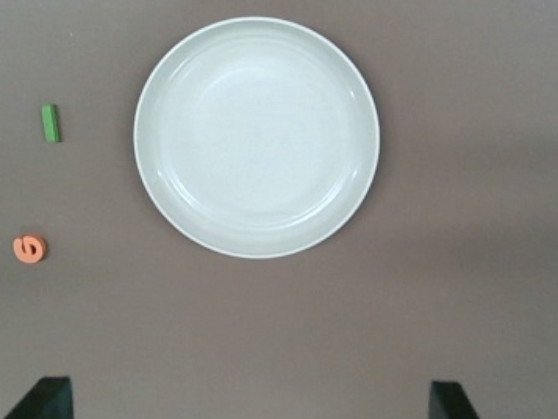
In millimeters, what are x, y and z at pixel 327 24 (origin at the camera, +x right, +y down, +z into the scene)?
(39, -150, 482)

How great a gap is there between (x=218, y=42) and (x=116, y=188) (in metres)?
0.16

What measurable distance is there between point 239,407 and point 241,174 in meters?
0.23

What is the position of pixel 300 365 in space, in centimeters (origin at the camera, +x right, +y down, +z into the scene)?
(2.1, 14.6, 58.0)

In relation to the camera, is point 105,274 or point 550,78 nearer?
point 550,78

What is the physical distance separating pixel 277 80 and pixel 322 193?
10.3 cm

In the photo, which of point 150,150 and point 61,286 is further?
point 61,286

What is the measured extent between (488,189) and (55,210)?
14.96 inches

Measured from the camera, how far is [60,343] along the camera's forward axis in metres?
0.58

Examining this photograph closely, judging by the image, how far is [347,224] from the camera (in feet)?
1.75

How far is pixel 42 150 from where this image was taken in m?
0.52

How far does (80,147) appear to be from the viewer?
0.52 m

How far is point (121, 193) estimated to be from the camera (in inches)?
20.98

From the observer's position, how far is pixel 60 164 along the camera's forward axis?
20.72 inches

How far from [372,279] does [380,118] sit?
147 mm

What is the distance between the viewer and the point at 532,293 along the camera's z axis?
1.803 ft

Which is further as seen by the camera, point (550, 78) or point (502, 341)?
point (502, 341)

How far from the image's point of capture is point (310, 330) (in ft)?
1.86

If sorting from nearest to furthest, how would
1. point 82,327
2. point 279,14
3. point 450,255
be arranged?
point 279,14, point 450,255, point 82,327

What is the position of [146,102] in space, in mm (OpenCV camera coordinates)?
(-106, -86, 483)

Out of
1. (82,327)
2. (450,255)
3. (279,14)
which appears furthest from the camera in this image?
(82,327)

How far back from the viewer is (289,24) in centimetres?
46.2
